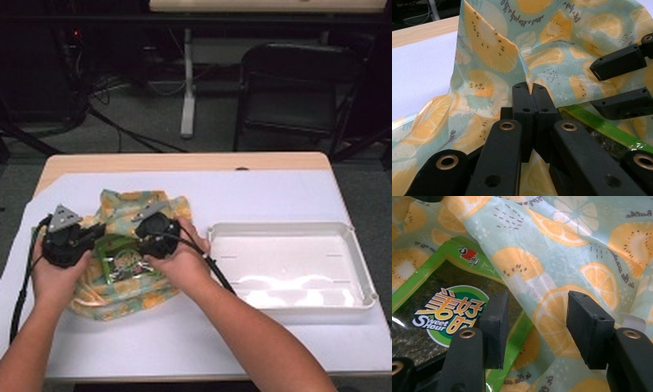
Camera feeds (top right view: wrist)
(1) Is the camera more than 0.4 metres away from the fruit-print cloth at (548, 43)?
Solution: no
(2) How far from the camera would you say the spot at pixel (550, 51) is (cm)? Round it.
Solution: 18 centimetres, roughly.
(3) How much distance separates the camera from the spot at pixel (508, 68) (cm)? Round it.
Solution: The spot at pixel (508, 68) sits about 13 centimetres away.
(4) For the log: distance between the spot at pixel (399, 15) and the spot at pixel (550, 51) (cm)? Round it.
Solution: Roughly 160 centimetres.
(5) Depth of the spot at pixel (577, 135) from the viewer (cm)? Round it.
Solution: It's about 7 centimetres away.
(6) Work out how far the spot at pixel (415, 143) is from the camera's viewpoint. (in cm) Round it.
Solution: I'd say 14 centimetres.
